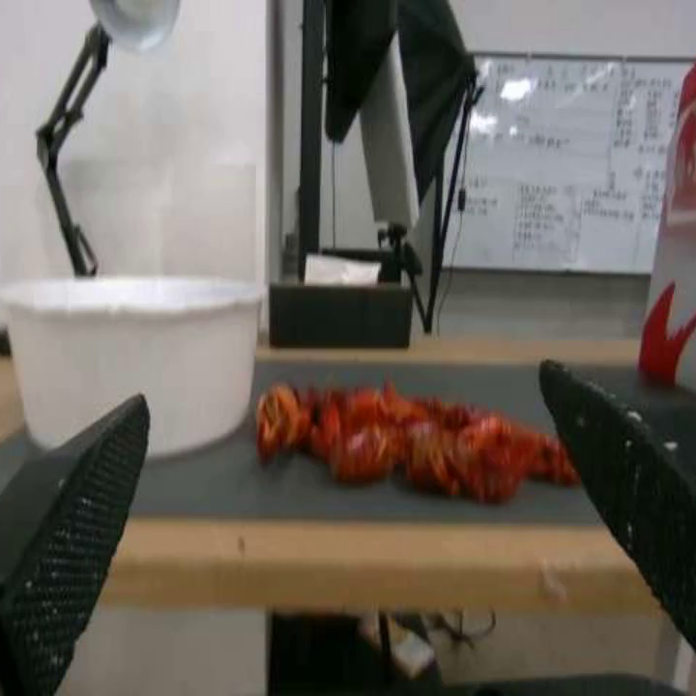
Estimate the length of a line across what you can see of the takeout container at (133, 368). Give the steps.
True size ≈ 18.7 cm
Opposite edges: (14, 368), (252, 368)
Size in the image = 252 - 14 = 238 px
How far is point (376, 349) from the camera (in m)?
0.757
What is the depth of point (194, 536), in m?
0.281
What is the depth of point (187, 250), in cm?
86.3
